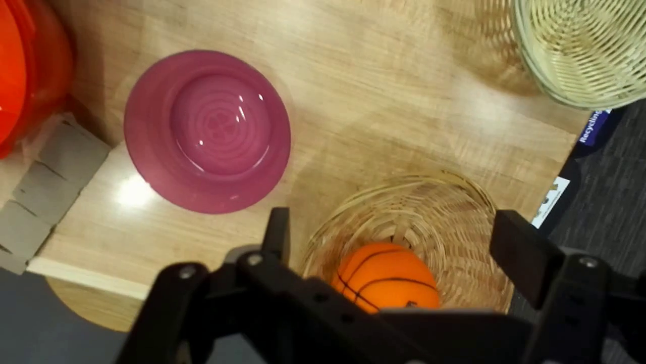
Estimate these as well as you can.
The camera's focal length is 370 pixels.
Query: With the pink bowl at (207, 120) as the goal, is the required motion of the oval tan woven basket at (427, 213) to the left or to the right in the image?
Result: left
Query: To reach the plush basketball, which way would the pink bowl at (207, 120) need to slide across the image, right or left?
Result: right
Query: Is the pink bowl at (207, 120) narrow enough to fit in the gripper, which opens to 3 inches?
Result: No.
Query: in the picture, is the plush basketball down or up relative to the oval tan woven basket at (427, 213)?
Result: down
